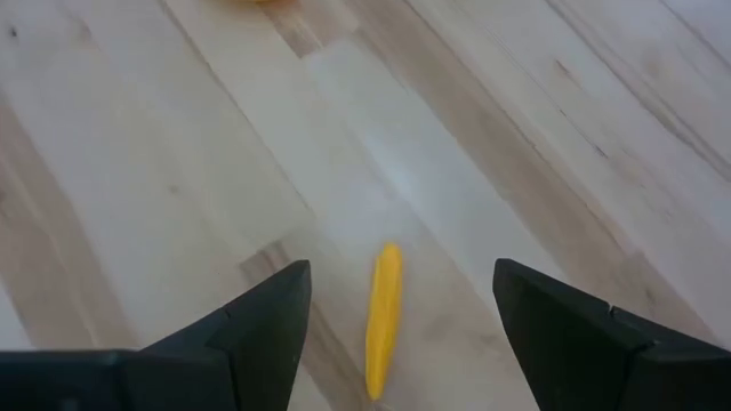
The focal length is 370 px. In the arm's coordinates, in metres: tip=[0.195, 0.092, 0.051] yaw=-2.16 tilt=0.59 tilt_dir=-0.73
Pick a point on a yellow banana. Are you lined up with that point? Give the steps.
Yellow banana: at (384, 315)
Going straight down, the gripper lands at: (375, 279)
Offset right in the image ≈ 0.004 m
Offset up in the image ≈ -0.017 m
Image right, in the arm's axes = (cos(yaw), sin(yaw)) = (cos(-2.16), sin(-2.16)) = (-0.556, -0.831)
Image up, in the arm's axes = (-sin(yaw), cos(yaw)) = (0.831, -0.556)
Move = offset right · image right + offset up · image up = 0.004 · (-0.556, -0.831) + (-0.017) · (0.831, -0.556) = (-0.016, 0.006) m
Goal = tip + move = (0.195, 0.092) + (-0.016, 0.006) = (0.179, 0.098) m
Distance to move = √((-0.016)² + 0.006²) = 0.017 m
Lined up (within 0.02 m)? 0.017 < 0.02, so yes
